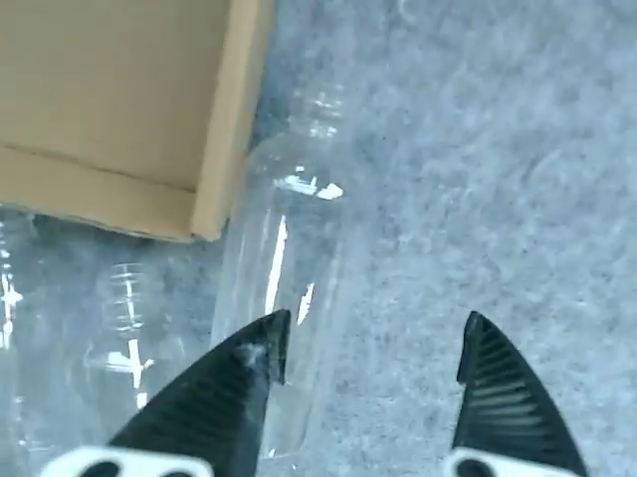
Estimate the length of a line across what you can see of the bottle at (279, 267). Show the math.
True size: about 4.1 cm
Opposite edges: (223, 259), (338, 277)
Size in pixels = sqrt((338 - 223)^2 + (277 - 259)^2) = 116 px
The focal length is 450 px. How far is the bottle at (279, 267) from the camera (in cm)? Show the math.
Depth = focal length * true size / size in pixels = 450 * 4.1 / 116 = 15.9 cm
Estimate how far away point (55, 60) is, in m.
0.137
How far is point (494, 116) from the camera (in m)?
0.141
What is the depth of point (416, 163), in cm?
14.6
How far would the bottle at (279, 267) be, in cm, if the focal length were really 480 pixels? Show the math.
Depth = focal length * true size / size in pixels = 480 * 4.1 / 116 = 17.0 cm
